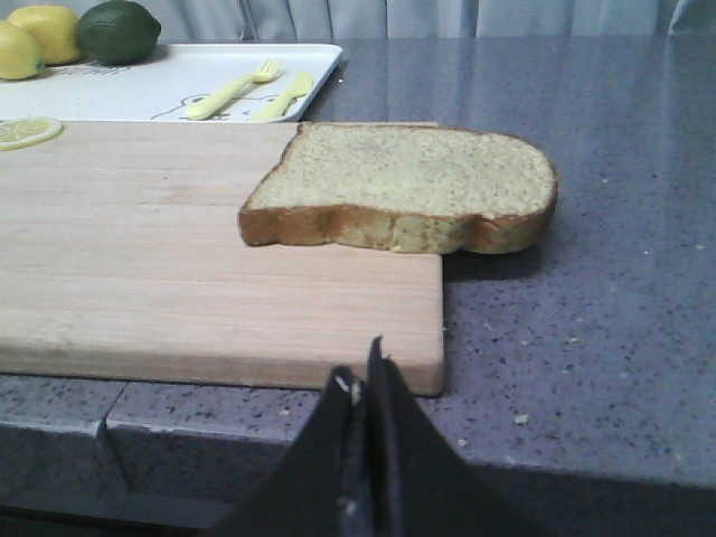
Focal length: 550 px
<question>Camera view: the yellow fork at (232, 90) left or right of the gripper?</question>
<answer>Left</answer>
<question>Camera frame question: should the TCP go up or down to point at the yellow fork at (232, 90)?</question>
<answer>Up</answer>
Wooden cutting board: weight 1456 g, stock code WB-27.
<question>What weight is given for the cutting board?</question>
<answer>1456 g</answer>
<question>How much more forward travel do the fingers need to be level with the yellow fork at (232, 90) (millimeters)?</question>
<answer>411 millimeters</answer>
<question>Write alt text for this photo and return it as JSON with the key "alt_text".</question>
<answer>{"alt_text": "Slice of bread hanging over the right edge of a wooden board on a dark speckled counter, with a white tray and yellow utensils behind"}</answer>
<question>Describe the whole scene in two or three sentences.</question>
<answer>A slice of bread lies on a light wooden board and hangs over its right edge, on a dark speckled counter. Behind the board is a white tray holding a yellow fork and another yellow utensil, with yellow and dark green fruit at the upper left and a lemon slice on the left of the board. The dark tips of a gripper reach in from the bottom of the view.</answer>
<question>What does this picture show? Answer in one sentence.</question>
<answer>A slice of bread rests partly on a wooden cutting board on a dark speckled countertop, with a white tray, yellow utensils and some fruit behind it.</answer>
